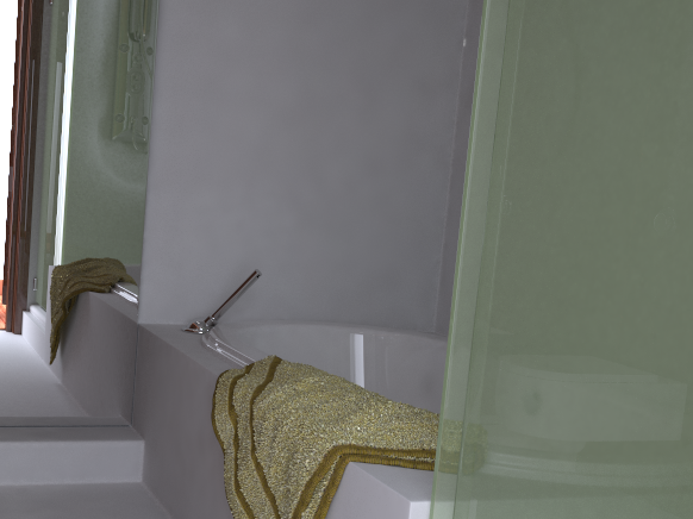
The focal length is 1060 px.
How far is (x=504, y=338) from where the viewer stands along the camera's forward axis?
1533mm

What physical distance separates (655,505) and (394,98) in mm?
2427

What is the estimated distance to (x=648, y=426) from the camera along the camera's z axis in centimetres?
126

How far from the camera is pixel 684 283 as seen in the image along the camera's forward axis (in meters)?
1.22

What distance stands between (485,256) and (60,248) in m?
1.82

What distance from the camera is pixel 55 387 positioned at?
3.11m

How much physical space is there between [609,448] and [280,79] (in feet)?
7.35

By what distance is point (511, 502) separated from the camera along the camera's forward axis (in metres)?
1.49

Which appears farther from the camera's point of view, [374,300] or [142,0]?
[374,300]

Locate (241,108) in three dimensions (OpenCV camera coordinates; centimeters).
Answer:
(-33, -47, 330)

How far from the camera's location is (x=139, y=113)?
314 cm

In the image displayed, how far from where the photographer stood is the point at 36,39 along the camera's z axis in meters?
2.99

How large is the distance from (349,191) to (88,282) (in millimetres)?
908

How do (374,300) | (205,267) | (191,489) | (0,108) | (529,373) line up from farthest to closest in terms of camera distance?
(374,300)
(205,267)
(0,108)
(191,489)
(529,373)

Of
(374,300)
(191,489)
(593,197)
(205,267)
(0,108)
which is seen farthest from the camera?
(374,300)

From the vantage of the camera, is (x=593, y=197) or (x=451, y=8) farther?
(x=451, y=8)

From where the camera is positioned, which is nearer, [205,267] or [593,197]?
[593,197]

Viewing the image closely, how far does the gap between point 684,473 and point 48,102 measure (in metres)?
2.31

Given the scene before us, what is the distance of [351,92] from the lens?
11.3 ft

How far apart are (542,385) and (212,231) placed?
6.53 feet

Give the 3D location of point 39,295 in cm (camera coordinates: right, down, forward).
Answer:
(-91, 11, 307)

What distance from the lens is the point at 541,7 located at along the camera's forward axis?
1501 mm

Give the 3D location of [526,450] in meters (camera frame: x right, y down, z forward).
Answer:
(0.25, 0.26, 1.47)
